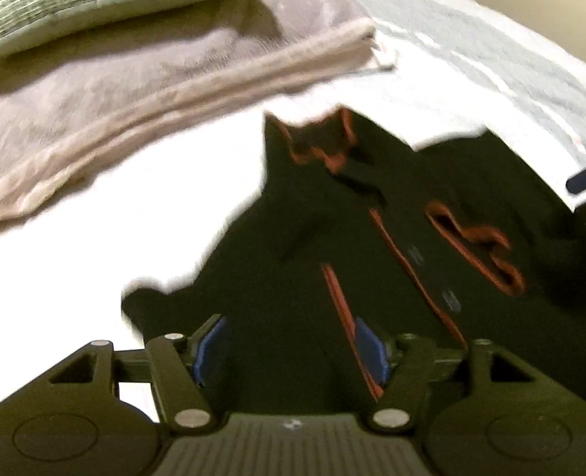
Relative to the surface at (35,236), the surface at (382,7) is further back by 38 cm.
The distance from the folded pinkish blanket at (97,102) to the surface at (57,243) is 15 cm.
Between the surface at (85,125) and the surface at (533,394), the lens is nearest to the surface at (533,394).
The depth at the folded pinkish blanket at (97,102) is 30 cm.
